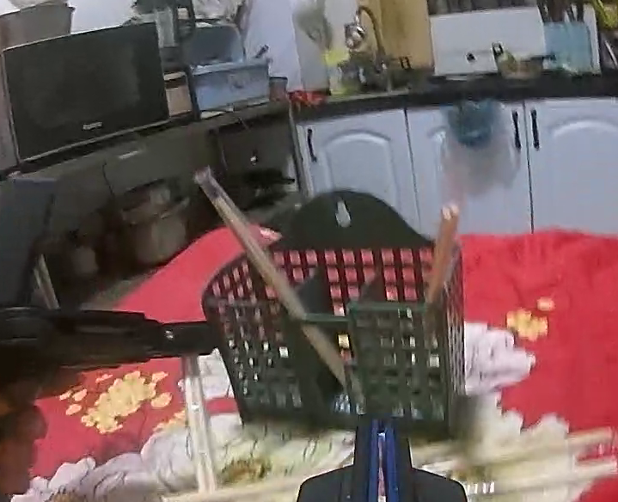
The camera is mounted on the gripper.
**Question:** For my depth test, please say which of point (198, 95) and point (197, 143) is the farther object.
**Answer:** Point (197, 143)

**Question:** Q: distance between point (384, 66) and point (197, 143) (m)?
**Answer:** 0.84m

**Question:** Is point (83, 419) less than 0.3m away from where the picture was taken? Write 1 for yes and 0 for no.
**Answer:** 0

**Question:** Say whether point (33, 242) sits closer to the lens than point (76, 452) does. Write 1 for yes and 0 for no.
**Answer:** 1

**Question:** Distance from point (198, 95) to point (76, 452) (m)?
**Answer:** 1.37m

